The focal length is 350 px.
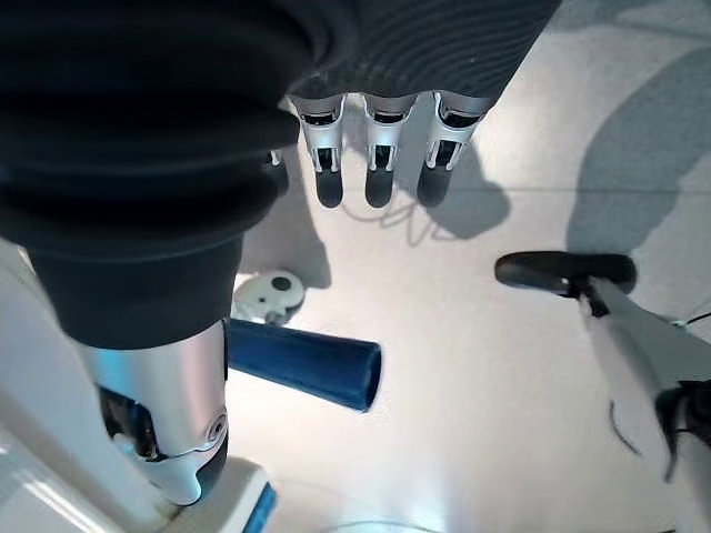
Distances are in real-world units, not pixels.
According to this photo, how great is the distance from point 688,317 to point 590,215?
0.809ft

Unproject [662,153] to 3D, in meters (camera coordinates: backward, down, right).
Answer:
(-0.458, -0.171, 0.425)

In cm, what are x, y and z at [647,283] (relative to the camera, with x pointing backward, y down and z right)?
(-55.1, 0.0, 48.4)

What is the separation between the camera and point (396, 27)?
0.075 m

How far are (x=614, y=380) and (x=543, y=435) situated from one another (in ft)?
1.703

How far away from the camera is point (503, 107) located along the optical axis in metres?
0.481

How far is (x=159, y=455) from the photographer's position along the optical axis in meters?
0.107

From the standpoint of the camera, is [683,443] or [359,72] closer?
[359,72]

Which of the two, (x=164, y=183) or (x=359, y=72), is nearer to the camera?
(x=164, y=183)

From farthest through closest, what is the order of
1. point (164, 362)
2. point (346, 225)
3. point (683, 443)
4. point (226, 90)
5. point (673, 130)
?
point (346, 225) > point (673, 130) > point (683, 443) > point (164, 362) > point (226, 90)

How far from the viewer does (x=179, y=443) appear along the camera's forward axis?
96 millimetres

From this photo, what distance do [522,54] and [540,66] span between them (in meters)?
0.468

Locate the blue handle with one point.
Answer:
(304, 364)

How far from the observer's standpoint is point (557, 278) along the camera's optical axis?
1.797 ft

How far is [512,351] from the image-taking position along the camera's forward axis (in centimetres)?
69.4

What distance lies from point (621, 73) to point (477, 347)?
1.595 feet

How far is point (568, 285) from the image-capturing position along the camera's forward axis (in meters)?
0.539

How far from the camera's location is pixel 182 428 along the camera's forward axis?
9.2cm
